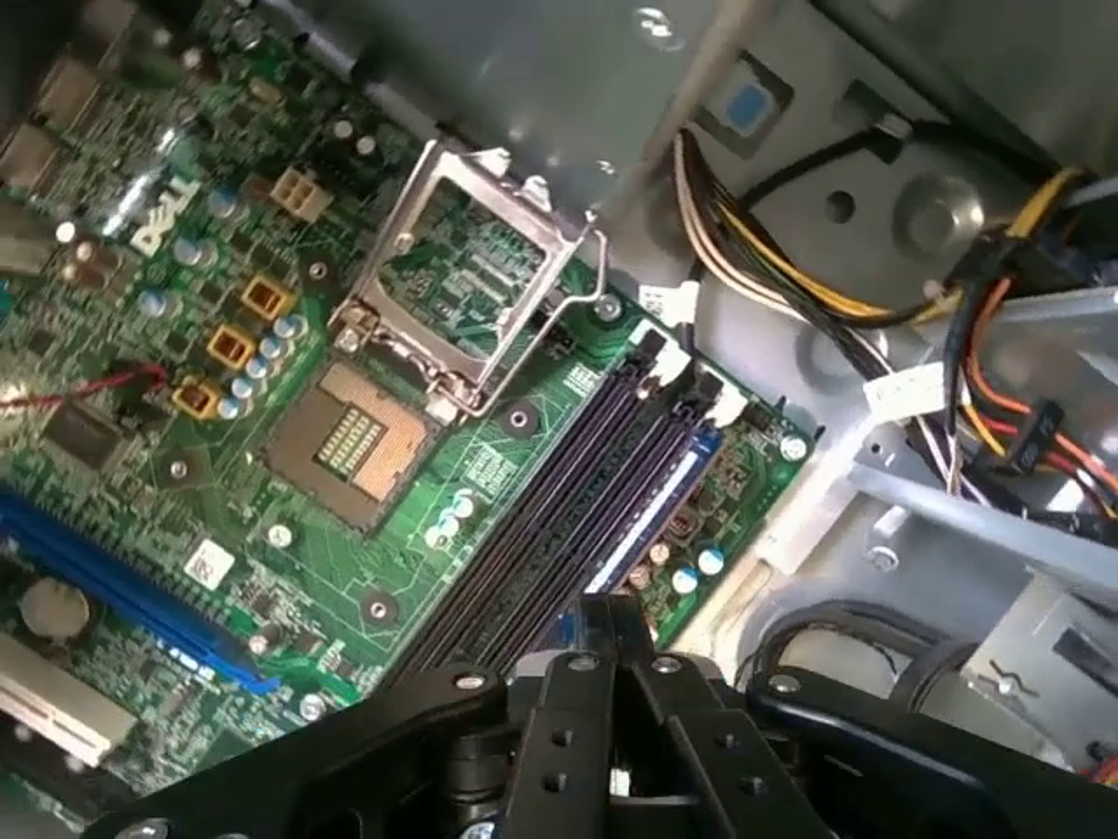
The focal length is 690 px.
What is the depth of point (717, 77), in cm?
21.0
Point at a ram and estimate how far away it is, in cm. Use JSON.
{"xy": [655, 499], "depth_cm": 19.4}
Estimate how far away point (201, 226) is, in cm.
20.3
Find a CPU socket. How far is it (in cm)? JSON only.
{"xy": [358, 439], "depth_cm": 21.0}
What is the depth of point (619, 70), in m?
0.10
